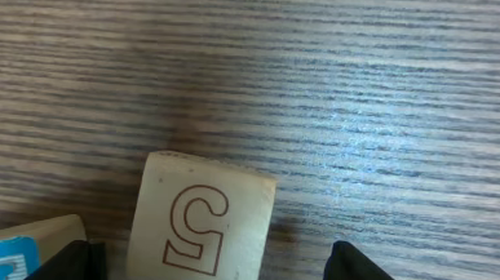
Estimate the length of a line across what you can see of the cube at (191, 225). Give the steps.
Real size ~ 2.8 cm
Endpoints: (136, 214), (265, 240)
Size in the image = sqrt((265 - 136)**2 + (240 - 214)**2) = 132 px
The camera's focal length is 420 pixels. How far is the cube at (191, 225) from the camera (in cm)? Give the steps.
Distance = focal length * real size / size in the image = 420 * 2.8 / 132 = 8.9 cm
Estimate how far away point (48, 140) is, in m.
0.131
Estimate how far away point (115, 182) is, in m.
0.128
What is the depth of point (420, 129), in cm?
11.9
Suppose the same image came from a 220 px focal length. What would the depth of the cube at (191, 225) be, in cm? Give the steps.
Distance = focal length * real size / size in the image = 220 * 2.8 / 132 = 4.7 cm
